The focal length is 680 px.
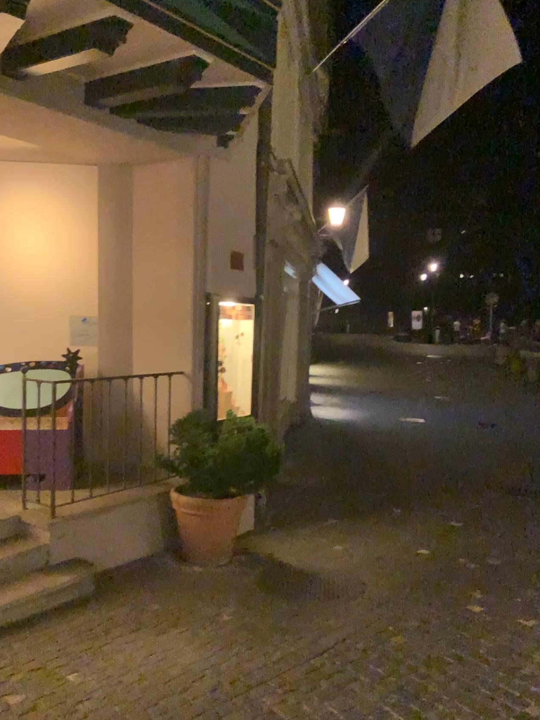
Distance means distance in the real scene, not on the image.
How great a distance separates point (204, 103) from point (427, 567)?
344cm

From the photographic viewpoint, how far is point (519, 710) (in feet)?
9.81

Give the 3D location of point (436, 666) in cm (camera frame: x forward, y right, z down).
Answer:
(335, 82, 151)

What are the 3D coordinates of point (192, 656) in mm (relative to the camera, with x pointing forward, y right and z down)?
(3360, -385, 1469)

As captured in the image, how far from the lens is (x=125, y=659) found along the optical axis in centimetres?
329

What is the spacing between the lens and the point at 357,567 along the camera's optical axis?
472 centimetres

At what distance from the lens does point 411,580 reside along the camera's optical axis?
4.52 metres

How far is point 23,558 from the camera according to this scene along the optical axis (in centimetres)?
407

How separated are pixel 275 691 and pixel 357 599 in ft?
4.05

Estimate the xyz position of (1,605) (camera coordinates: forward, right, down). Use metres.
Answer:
(3.60, -1.42, 1.30)

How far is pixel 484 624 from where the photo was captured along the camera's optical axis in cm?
387

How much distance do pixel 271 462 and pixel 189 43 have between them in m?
2.70

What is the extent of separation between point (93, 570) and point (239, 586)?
3.05ft

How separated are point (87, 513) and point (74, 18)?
9.66ft

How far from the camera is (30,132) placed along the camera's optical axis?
14.2ft

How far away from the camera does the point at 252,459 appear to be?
183 inches

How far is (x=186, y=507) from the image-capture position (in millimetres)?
4635

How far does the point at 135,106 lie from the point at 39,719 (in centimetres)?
326
